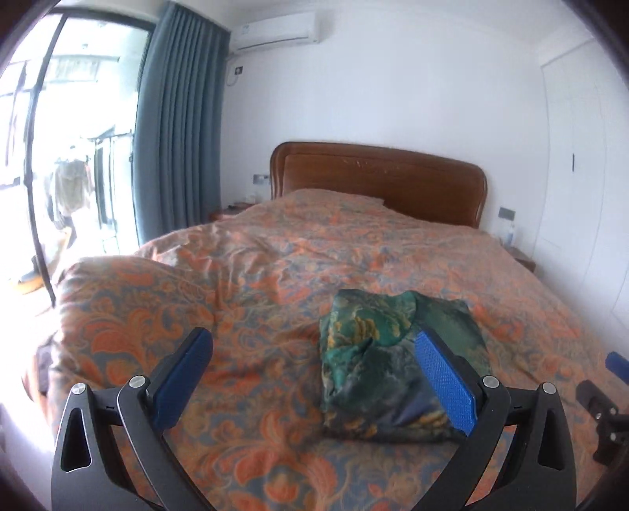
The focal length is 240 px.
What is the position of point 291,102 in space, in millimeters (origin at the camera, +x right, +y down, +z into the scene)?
(-186, -1377, 1789)

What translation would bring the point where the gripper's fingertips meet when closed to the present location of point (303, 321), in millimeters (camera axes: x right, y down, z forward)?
(-18, 89, 340)

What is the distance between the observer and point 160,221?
5.323ft

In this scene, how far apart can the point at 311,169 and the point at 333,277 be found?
1.395 m

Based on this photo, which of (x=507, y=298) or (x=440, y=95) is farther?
(x=440, y=95)

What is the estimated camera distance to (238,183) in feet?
7.233

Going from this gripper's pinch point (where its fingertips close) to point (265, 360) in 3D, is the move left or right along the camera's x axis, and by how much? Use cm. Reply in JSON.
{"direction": "left", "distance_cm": 7.7}

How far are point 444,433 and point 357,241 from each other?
0.894 metres

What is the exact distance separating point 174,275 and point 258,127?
194.5cm

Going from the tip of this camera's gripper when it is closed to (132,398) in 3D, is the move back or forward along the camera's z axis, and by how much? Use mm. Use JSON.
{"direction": "back", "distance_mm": 76}

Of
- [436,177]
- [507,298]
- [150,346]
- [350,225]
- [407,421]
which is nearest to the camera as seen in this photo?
[407,421]

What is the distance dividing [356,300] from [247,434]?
25.3 centimetres

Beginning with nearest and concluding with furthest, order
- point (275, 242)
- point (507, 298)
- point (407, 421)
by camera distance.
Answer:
point (407, 421)
point (507, 298)
point (275, 242)

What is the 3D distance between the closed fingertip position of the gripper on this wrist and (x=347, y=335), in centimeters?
19.4

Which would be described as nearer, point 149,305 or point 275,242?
point 149,305

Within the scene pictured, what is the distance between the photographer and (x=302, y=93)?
1737 mm

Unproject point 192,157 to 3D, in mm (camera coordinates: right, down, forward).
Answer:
(-1058, -900, 1812)

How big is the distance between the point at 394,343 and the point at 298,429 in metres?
0.172

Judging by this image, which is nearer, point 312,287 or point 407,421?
point 407,421

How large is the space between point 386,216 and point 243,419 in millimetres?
1412

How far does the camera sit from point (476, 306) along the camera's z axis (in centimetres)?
52.2

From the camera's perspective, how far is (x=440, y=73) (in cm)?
134.7

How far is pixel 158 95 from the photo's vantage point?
1184 mm

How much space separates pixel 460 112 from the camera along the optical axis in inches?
56.00

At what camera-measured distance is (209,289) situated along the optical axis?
550mm

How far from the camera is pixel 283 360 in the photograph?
1.227ft

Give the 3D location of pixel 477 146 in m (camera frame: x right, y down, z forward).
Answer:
(1.342, -0.922, 1.469)
